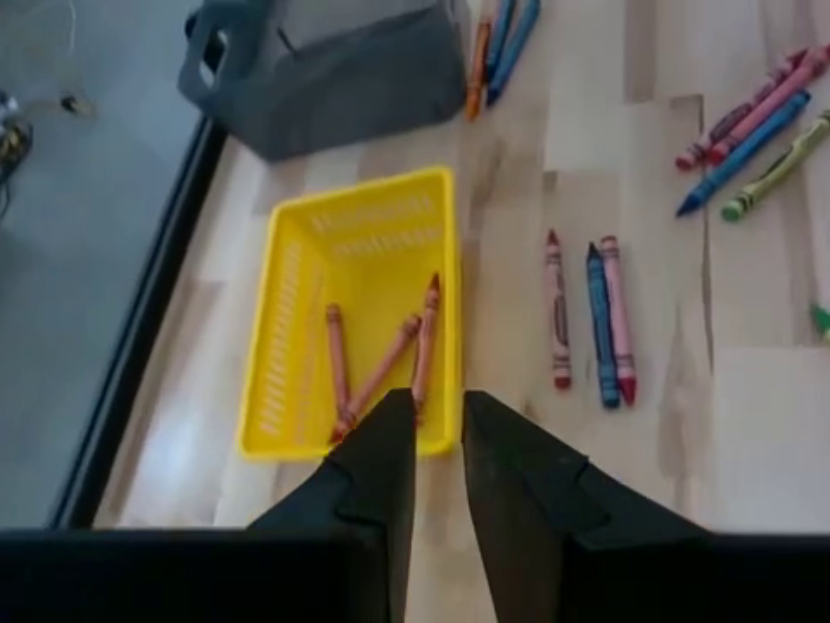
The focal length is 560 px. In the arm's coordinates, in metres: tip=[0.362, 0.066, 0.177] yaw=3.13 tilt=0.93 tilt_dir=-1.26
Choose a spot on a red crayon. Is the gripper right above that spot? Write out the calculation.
Red crayon: at (820, 57)
Where the gripper would land: (567, 537)
Offset right in the image ≈ 0.168 m
Offset up in the image ≈ 0.227 m
Image right, in the arm's axes = (cos(yaw), sin(yaw)) = (cos(3.13), sin(3.13)) = (-1.000, 0.012)
Image up, in the arm's axes = (-sin(yaw), cos(yaw)) = (-0.012, -1.000)
Move = offset right × image right + offset up × image up = 0.168 × (-1.000, 0.012) + 0.227 × (-0.012, -1.000) = (-0.171, -0.225) m
Goal = tip + move = (0.362, 0.066) + (-0.171, -0.225) = (0.191, -0.159) m
Length of the move = √((-0.171)² + (-0.225)²) = 0.283 m
Lined up (within 0.02 m)? 0.283 ≥ 0.02, so no
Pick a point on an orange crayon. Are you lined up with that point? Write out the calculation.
Orange crayon: at (427, 314)
Where the gripper would land: (567, 537)
Offset right in the image ≈ -0.057 m
Offset up in the image ≈ 0.121 m
Image right, in the arm's axes = (cos(yaw), sin(yaw)) = (cos(3.13), sin(3.13)) = (-1.000, 0.012)
Image up, in the arm's axes = (-sin(yaw), cos(yaw)) = (-0.012, -1.000)
Move = offset right × image right + offset up × image up = -0.057 × (-1.000, 0.012) + 0.121 × (-0.012, -1.000) = (0.056, -0.122) m
Goal = tip + move = (0.362, 0.066) + (0.056, -0.122) = (0.418, -0.056) m
Length of the move = √(0.056² + (-0.122)²) = 0.134 m
Lined up (within 0.02 m)? 0.134 ≥ 0.02, so no
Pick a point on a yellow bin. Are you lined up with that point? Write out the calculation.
Yellow bin: at (362, 239)
Where the gripper would land: (567, 537)
Offset right in the image ≈ -0.093 m
Offset up in the image ≈ 0.174 m
Image right, in the arm's axes = (cos(yaw), sin(yaw)) = (cos(3.13), sin(3.13)) = (-1.000, 0.012)
Image up, in the arm's axes = (-sin(yaw), cos(yaw)) = (-0.012, -1.000)
Move = offset right × image right + offset up × image up = -0.093 × (-1.000, 0.012) + 0.174 × (-0.012, -1.000) = (0.091, -0.175) m
Goal = tip + move = (0.362, 0.066) + (0.091, -0.175) = (0.453, -0.109) m
Length of the move = √(0.091² + (-0.175)²) = 0.197 m
Lined up (within 0.02 m)? 0.197 ≥ 0.02, so no
